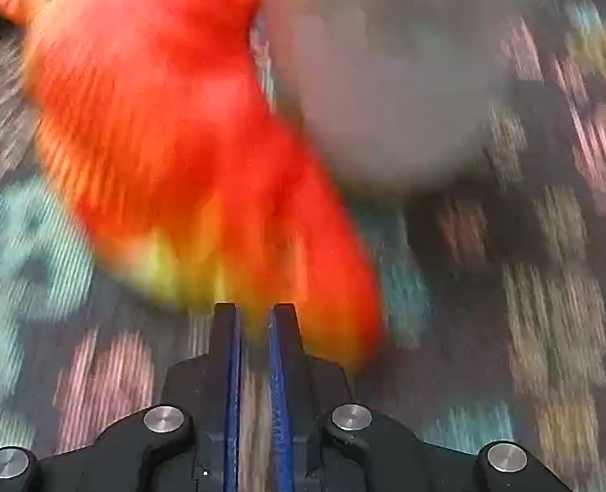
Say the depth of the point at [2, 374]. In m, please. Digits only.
0.155
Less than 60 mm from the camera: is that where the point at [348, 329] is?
no
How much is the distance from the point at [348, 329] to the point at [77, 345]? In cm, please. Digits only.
9.5
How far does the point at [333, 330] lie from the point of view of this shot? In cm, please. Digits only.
13.0
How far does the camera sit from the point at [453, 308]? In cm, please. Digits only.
16.4
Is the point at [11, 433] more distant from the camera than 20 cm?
no
